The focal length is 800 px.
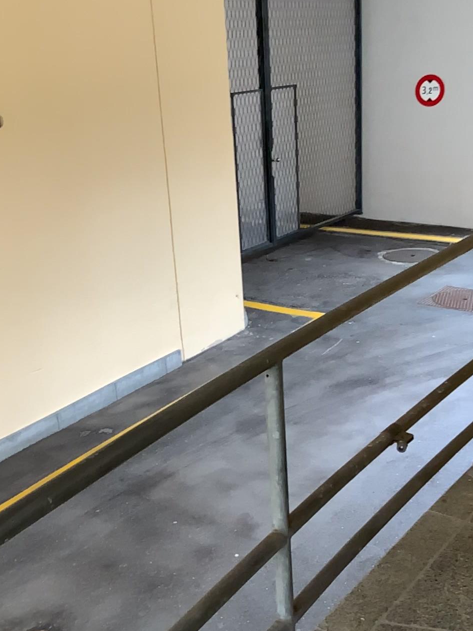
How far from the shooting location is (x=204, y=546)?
4156 mm

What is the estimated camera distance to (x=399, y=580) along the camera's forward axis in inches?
95.6

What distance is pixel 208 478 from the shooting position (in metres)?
4.96

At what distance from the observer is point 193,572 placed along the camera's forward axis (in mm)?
3941

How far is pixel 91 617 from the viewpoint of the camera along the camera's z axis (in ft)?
12.2

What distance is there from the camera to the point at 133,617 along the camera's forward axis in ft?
12.2

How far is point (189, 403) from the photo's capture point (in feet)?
5.40

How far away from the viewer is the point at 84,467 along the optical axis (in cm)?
130
